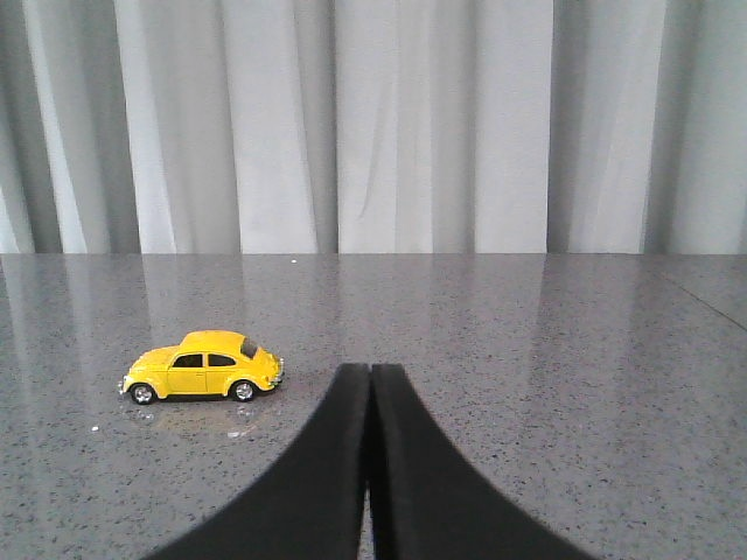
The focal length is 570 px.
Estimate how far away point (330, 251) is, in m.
0.788
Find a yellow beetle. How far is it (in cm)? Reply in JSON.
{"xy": [214, 362], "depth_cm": 40.0}
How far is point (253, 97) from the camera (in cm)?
70.9
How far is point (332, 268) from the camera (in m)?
0.705
